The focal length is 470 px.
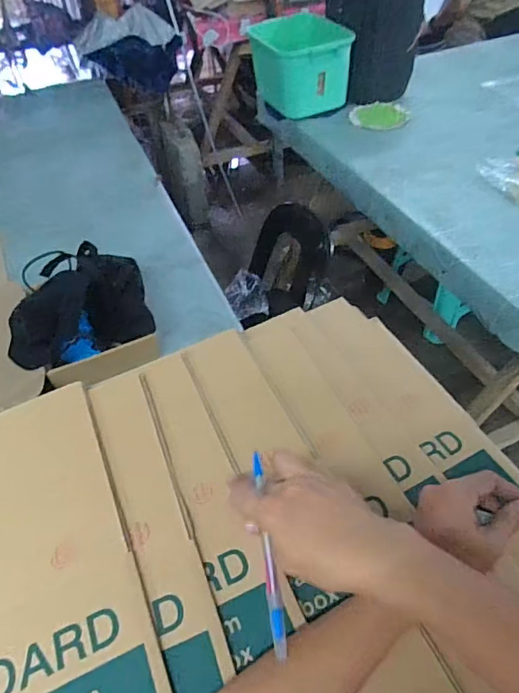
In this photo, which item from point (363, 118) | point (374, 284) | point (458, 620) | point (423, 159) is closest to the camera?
point (458, 620)

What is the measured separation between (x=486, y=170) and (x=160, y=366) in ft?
3.74

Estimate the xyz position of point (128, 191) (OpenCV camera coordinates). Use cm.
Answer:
(-45.0, -53.1, 161.9)

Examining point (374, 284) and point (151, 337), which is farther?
point (374, 284)

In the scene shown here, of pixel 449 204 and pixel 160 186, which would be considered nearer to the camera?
pixel 449 204

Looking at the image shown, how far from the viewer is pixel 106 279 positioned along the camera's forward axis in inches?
41.27

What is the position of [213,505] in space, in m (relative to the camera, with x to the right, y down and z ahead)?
(-0.045, 0.153, 0.456)

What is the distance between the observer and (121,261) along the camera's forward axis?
42.10 inches

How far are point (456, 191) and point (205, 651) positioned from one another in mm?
1236

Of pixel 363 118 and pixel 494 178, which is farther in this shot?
pixel 363 118

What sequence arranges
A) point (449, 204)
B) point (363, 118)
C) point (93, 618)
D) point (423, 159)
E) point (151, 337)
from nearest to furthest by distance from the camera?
point (93, 618), point (151, 337), point (449, 204), point (423, 159), point (363, 118)

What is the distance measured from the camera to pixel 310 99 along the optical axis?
1599mm

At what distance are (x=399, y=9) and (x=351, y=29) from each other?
0.503 ft

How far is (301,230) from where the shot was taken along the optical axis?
1496 mm

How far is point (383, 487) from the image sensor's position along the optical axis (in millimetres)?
478

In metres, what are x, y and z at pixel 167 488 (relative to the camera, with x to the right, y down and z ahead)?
(-0.090, 0.138, 0.462)

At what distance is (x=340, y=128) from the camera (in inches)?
61.18

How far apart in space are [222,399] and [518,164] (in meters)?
1.19

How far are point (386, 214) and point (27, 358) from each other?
37.74 inches

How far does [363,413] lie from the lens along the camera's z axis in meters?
0.54

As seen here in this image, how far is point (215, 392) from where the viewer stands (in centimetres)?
54.5

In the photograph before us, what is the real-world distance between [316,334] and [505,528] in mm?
304

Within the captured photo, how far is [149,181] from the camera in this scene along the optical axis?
165.7 centimetres
